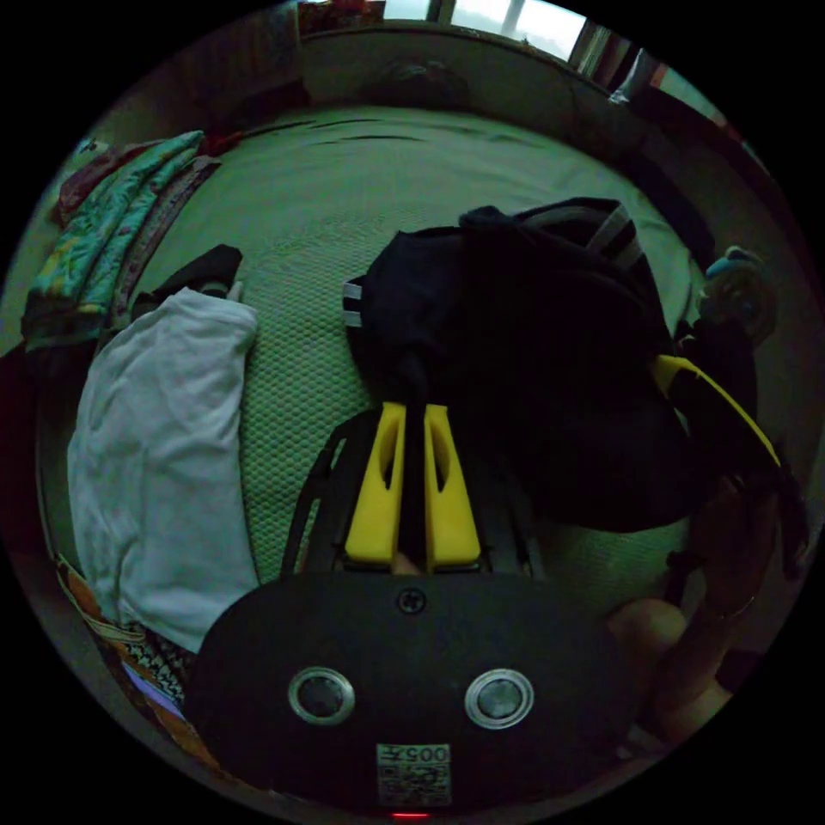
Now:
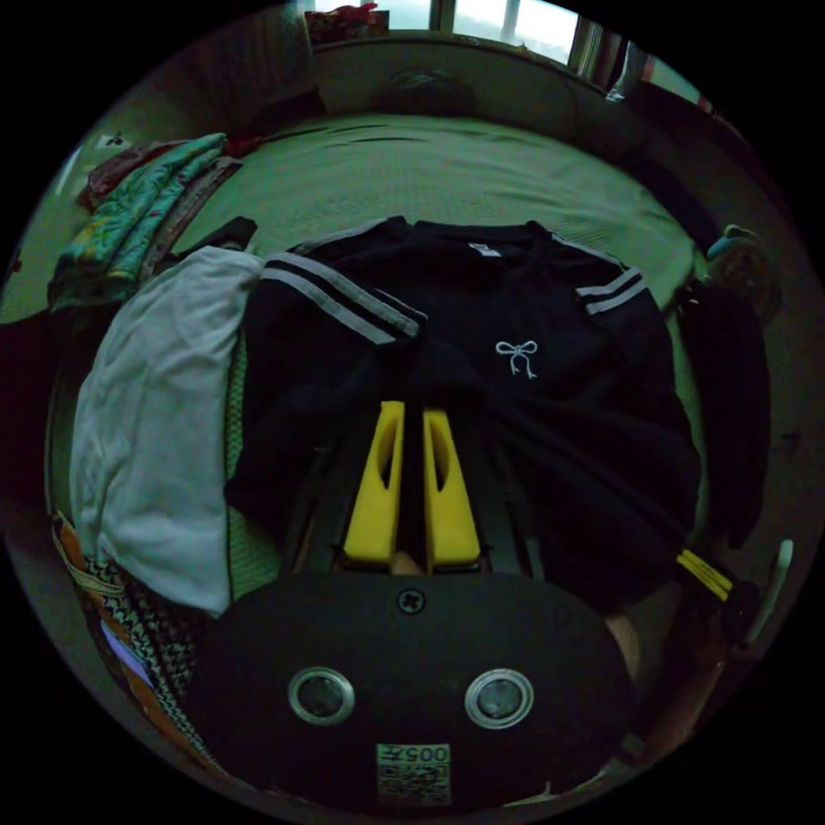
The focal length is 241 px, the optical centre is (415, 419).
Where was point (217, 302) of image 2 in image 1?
[211, 373]
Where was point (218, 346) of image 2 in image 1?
[223, 430]
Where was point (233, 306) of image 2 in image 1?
[231, 376]
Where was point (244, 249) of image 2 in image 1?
[230, 291]
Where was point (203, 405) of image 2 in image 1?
[218, 494]
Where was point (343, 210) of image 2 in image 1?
[342, 235]
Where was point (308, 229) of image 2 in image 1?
[303, 261]
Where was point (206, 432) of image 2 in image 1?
[227, 520]
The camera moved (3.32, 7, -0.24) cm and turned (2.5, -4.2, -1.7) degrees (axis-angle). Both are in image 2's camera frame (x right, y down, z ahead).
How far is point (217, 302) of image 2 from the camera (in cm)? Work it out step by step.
Match in image 1: (211, 373)
Lens distortion: too large to triangulate
Depth ≈ 15.4 cm
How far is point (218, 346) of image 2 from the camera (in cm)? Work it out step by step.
Match in image 1: (223, 430)
Lens distortion: too large to triangulate
Depth ≈ 15.4 cm
